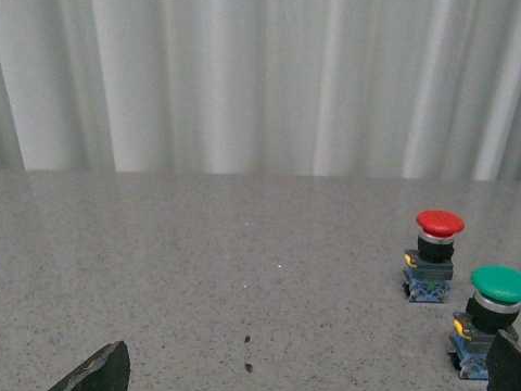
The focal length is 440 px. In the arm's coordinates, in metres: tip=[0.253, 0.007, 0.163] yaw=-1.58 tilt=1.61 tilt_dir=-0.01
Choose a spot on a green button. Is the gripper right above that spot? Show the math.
Green button: at (488, 319)
Going straight down, the gripper lands: below the picture
Error right in the picture ≈ 0.141 m
Error up in the picture ≈ 0.150 m
Picture right, in the arm's axes = (cos(yaw), sin(yaw)) = (cos(-1.58), sin(-1.58)) = (-0.009, -1.000)
Picture up, in the arm's axes = (-sin(yaw), cos(yaw)) = (1.000, -0.009)
Move = error right · picture right + error up · picture up = 0.141 · (-0.009, -1.000) + 0.150 · (1.000, -0.009) = (0.149, -0.142) m
Goal = tip + move = (0.253, 0.007) + (0.149, -0.142) = (0.402, -0.135) m
Length of the move = √(0.149² + (-0.142)²) = 0.206 m
Lined up (within 0.02 m)? 0.206 ≥ 0.02, so no
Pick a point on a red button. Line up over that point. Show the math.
Red button: at (433, 254)
Going straight down, the gripper lands: below the picture
Error right in the picture ≈ 0.139 m
Error up in the picture ≈ 0.246 m
Picture right, in the arm's axes = (cos(yaw), sin(yaw)) = (cos(-1.58), sin(-1.58)) = (-0.009, -1.000)
Picture up, in the arm's axes = (-sin(yaw), cos(yaw)) = (1.000, -0.009)
Move = error right · picture right + error up · picture up = 0.139 · (-0.009, -1.000) + 0.246 · (1.000, -0.009) = (0.245, -0.141) m
Goal = tip + move = (0.253, 0.007) + (0.245, -0.141) = (0.498, -0.134) m
Length of the move = √(0.245² + (-0.141)²) = 0.283 m
Already lined up (within 0.02 m)? 0.283 ≥ 0.02, so no
